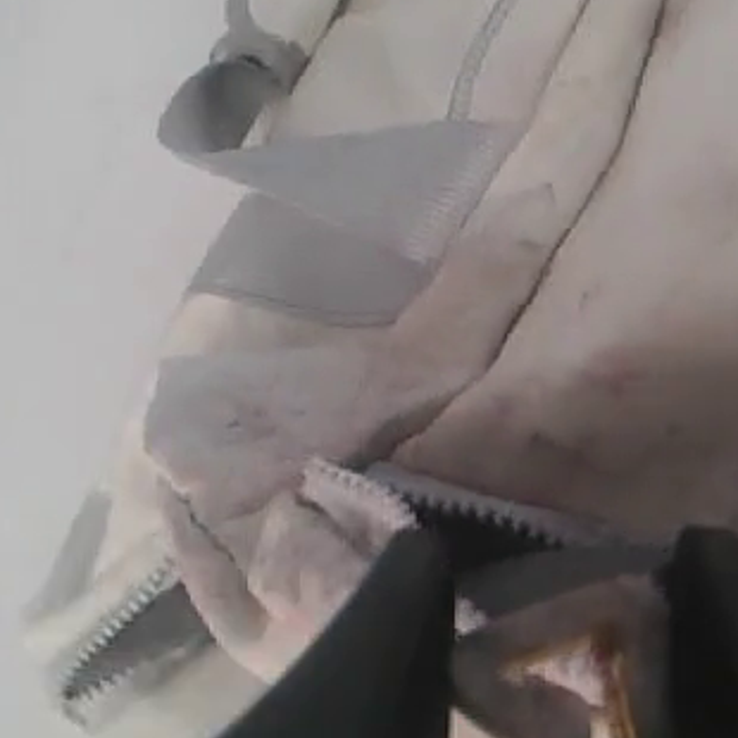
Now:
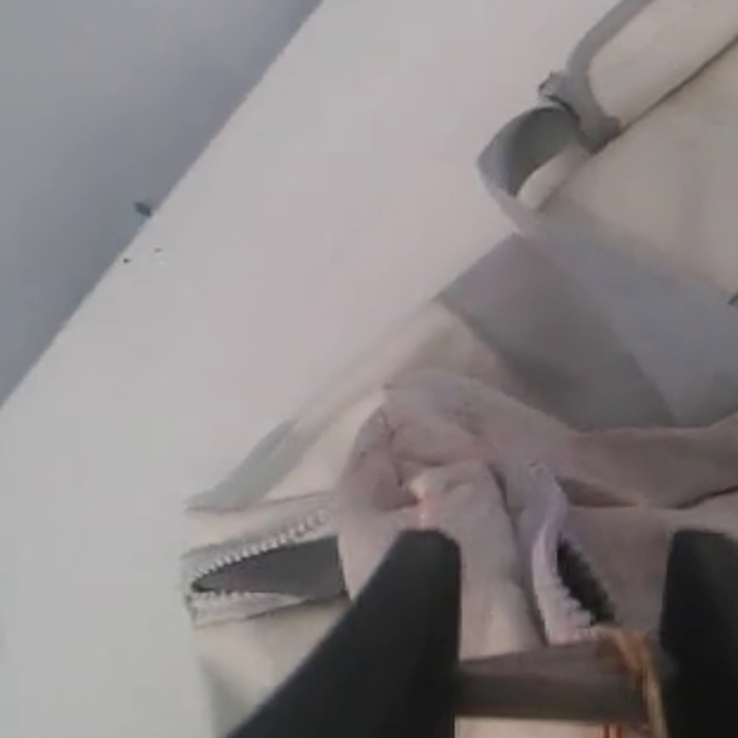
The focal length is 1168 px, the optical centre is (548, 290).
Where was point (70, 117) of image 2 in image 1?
out of view
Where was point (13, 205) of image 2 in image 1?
out of view
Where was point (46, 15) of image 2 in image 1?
out of view
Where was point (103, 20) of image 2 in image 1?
out of view
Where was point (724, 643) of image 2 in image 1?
on the gripper
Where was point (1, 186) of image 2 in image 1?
out of view
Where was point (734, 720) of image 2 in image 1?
on the gripper
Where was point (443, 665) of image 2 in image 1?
on the gripper
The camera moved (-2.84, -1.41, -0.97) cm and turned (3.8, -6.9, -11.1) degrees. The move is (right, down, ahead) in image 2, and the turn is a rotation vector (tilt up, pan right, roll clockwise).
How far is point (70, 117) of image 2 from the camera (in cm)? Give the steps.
Same point in image 1: out of view, so can't triangulate
Depth by eye: about 47.8 cm
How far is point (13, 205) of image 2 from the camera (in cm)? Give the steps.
Same point in image 1: out of view, so can't triangulate
Depth by eye: about 47.1 cm
